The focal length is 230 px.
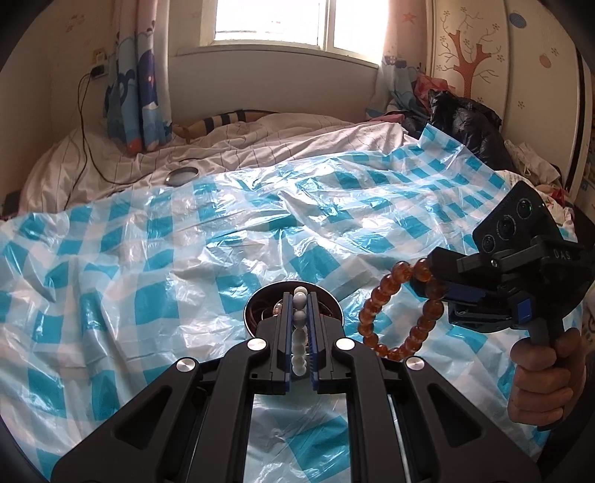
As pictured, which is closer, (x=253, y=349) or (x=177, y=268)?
(x=253, y=349)

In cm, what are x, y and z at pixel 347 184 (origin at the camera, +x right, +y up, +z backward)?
(12.4, 14.0, -53.6)

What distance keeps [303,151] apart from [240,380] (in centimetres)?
69.6

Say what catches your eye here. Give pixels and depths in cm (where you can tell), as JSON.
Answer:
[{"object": "black bag", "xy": [461, 123], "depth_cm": 67.0}, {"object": "round metal tin", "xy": [260, 308], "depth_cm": 23.0}, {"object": "small round metal lid", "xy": [182, 176], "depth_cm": 56.5}, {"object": "white bead bracelet", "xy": [299, 327]}]

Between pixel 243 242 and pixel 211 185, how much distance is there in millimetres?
247

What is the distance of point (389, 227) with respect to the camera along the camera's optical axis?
39.5 centimetres

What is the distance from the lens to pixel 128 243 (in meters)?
0.338

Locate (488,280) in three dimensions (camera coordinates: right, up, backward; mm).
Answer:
(104, -21, -90)

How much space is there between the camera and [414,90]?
98.1cm

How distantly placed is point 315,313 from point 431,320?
70 mm

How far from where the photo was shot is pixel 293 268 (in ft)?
1.071

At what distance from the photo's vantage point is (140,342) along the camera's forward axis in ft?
0.597

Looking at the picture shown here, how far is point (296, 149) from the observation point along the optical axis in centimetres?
68.4

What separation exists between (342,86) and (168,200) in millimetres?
1080

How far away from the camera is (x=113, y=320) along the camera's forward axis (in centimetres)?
19.0

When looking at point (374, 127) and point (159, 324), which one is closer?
point (159, 324)

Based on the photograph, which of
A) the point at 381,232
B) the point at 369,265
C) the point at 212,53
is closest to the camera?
the point at 369,265

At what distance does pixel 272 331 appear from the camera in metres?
0.090
